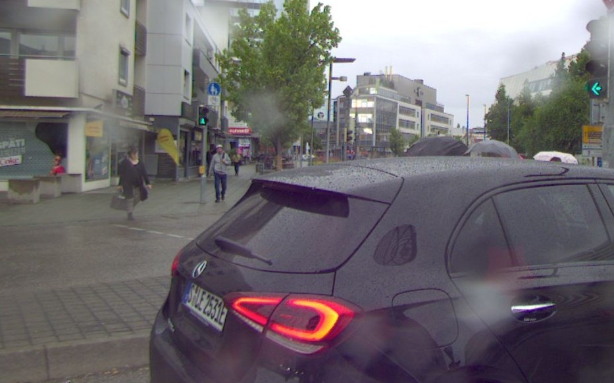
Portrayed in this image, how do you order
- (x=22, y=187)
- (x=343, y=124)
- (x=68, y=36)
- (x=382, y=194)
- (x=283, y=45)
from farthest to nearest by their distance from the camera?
(x=283, y=45) → (x=343, y=124) → (x=68, y=36) → (x=22, y=187) → (x=382, y=194)

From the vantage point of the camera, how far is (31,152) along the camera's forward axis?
22.0 meters

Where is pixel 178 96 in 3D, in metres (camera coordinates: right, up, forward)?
(-6.15, 4.43, 31.93)

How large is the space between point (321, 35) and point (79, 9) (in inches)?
467

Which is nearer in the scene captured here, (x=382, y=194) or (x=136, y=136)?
(x=382, y=194)

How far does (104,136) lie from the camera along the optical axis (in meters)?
25.3

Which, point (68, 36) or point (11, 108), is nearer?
point (11, 108)

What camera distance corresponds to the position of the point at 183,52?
3319 cm

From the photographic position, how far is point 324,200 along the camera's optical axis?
223 cm

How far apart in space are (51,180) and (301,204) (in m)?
18.5

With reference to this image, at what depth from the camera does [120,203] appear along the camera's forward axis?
15.0 m

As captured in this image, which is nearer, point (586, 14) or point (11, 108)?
point (586, 14)

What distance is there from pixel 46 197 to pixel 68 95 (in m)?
4.28

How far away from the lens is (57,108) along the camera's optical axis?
21658 millimetres

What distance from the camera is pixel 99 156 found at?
24.7 m

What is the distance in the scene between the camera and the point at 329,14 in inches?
1221

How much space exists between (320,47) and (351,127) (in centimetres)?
399

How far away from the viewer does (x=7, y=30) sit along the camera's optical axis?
23.2 m

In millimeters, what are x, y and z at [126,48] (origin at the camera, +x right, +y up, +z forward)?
(-7452, 5746, 27616)

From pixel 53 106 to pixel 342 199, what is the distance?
21426 mm

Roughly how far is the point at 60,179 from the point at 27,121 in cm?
234

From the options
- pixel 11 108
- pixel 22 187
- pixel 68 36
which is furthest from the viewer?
pixel 68 36

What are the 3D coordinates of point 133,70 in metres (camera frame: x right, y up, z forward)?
(-8.16, 5.57, 31.51)
